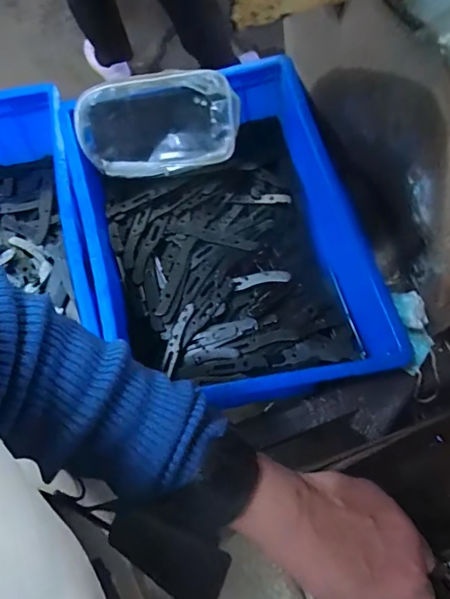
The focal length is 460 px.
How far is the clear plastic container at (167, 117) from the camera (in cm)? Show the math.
Edge pixels: (76, 137), (240, 111)
Physical size ≈ 21.5 cm
Size in the image = √((240 - 76)² + (137 - 111)²) = 166 px
Distance = focal length × physical size / size in the image = 460 × 21.5 / 166 = 59.6 cm
